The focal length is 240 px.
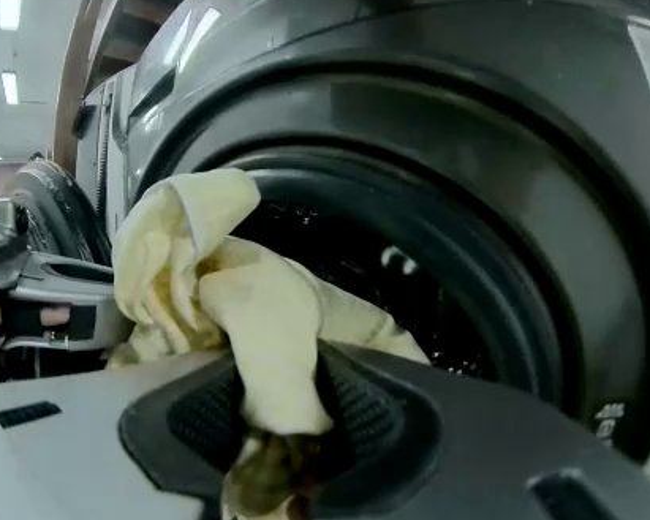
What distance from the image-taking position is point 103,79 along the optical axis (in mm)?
775

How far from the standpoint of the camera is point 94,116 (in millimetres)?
443

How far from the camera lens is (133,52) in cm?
75.9

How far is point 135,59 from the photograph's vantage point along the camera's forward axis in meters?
0.784

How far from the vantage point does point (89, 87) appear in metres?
0.734

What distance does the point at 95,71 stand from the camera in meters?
0.682

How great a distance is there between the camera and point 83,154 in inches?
19.19

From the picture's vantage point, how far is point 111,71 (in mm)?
794

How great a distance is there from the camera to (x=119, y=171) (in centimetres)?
44.0
